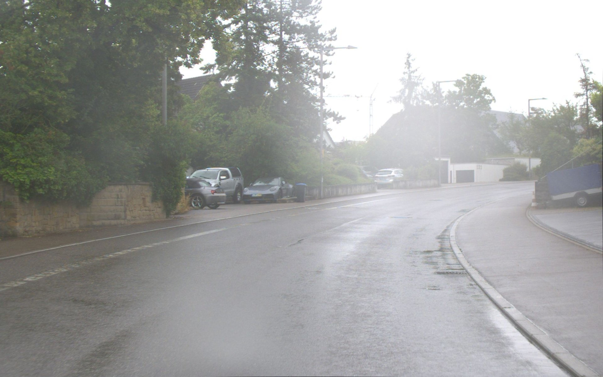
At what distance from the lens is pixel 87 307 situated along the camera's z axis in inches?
471

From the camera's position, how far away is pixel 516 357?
8903 mm

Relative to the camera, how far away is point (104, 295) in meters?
13.0

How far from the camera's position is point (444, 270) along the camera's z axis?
17094mm

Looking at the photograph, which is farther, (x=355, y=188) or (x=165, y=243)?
(x=355, y=188)

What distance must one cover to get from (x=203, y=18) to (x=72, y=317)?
15.1 m

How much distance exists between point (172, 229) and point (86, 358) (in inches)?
750

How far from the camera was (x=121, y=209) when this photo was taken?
28.1 m

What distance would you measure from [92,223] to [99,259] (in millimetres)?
8833

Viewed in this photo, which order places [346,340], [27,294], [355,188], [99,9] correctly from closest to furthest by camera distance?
[346,340] → [27,294] → [99,9] → [355,188]

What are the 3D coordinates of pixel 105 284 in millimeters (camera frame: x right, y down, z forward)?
(-2584, 1312, 14317)

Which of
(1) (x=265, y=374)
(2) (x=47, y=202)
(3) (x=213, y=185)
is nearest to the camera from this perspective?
(1) (x=265, y=374)

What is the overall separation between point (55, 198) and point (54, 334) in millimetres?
14720

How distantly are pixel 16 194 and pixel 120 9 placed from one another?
556cm

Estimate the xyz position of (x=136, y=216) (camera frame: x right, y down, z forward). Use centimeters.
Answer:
(-453, 87, 2992)

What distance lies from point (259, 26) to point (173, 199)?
98.3 feet

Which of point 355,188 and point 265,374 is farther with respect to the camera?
point 355,188

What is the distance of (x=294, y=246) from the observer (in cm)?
2245

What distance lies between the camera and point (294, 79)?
64.8m

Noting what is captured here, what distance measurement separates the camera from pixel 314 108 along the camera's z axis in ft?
214

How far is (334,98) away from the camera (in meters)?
66.1

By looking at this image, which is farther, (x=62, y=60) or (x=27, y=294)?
(x=62, y=60)

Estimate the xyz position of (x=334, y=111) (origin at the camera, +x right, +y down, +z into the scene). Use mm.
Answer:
(2148, -4396, 65150)
